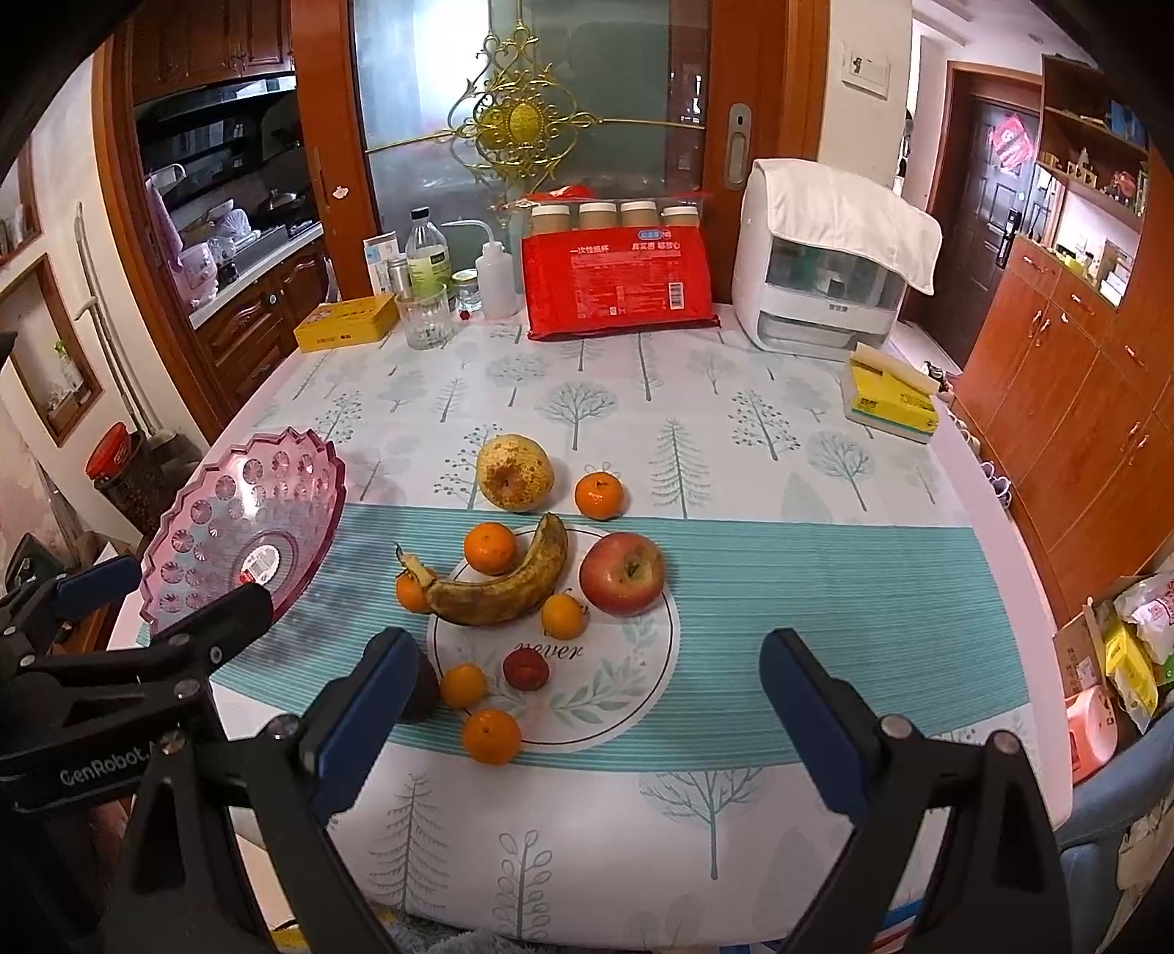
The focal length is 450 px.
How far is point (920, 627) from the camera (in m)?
0.33
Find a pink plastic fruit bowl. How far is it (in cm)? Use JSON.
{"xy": [258, 514], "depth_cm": 40.8}
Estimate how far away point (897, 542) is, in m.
0.39
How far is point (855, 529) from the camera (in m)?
0.41
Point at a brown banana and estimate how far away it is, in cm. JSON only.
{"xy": [515, 594], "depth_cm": 33.5}
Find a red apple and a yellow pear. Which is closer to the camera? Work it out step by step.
Red apple: at (621, 574), depth ≈ 32.3 cm
Yellow pear: at (515, 475), depth ≈ 38.4 cm
Depths: 32.3 < 38.4
Closer: red apple
